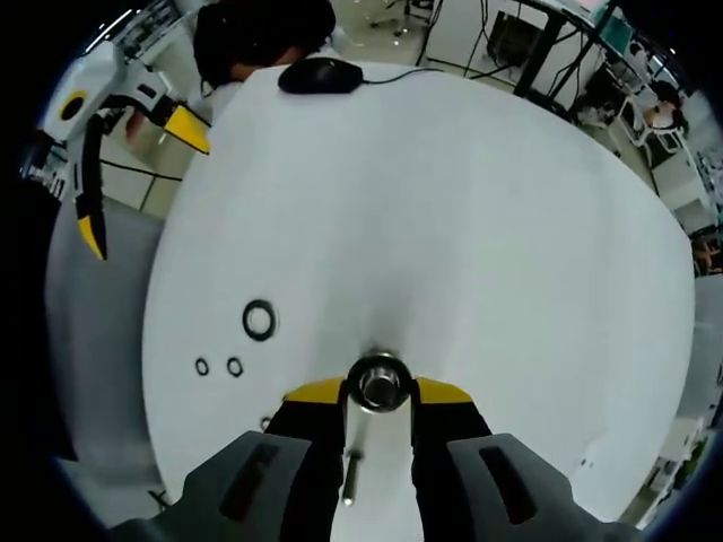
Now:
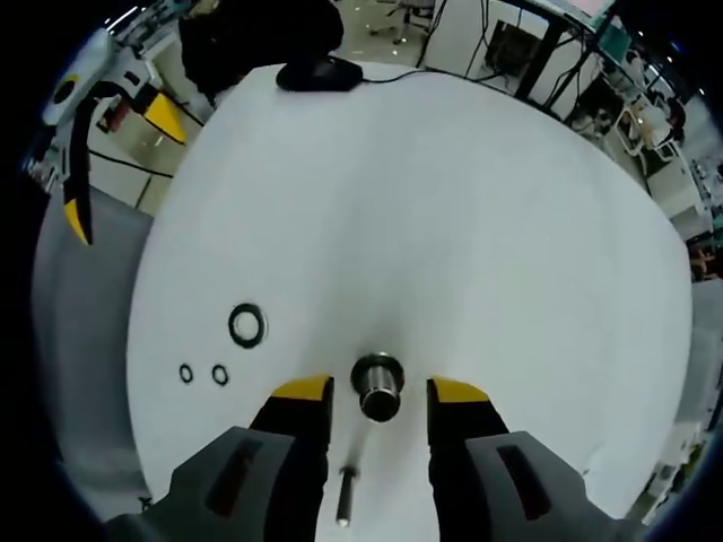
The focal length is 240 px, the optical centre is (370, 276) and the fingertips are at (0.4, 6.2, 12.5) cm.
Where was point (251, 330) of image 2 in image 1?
[264, 325]
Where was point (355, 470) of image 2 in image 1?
[360, 453]
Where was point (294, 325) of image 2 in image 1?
[302, 319]
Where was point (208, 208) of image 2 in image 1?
[219, 211]
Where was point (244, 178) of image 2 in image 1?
[252, 182]
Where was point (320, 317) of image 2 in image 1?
[326, 313]
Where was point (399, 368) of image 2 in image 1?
[399, 365]
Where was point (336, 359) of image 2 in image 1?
[341, 353]
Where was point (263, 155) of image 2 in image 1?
[270, 159]
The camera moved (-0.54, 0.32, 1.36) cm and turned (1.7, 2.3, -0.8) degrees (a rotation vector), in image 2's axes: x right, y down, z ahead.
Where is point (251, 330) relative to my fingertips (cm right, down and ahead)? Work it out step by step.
Same point in image 1: (264, 325)
Lens distortion: too large to triangulate
Estimated depth: about 16.5 cm
Right of the camera: about -9.1 cm
Down from the camera: about 4.2 cm
From the fingertips = (right, down, depth) - fingertips = (-9.1, 4.2, 16.5) - (0.4, 6.2, 12.5) = (-9.5, -2.0, 4.0) cm
Is that point where the fingertips would close? no
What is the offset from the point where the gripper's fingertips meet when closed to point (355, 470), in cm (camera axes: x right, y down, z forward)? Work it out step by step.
Same point in image 1: (360, 453)
Lens distortion: too large to triangulate
Estimated depth: about 14.2 cm
Right of the camera: about -1.2 cm
Down from the camera: about 15.2 cm
From the fingertips = (right, down, depth) - fingertips = (-1.2, 15.2, 14.2) - (0.4, 6.2, 12.5) = (-1.6, 9.0, 1.7) cm
Is that point where the fingertips would close? no
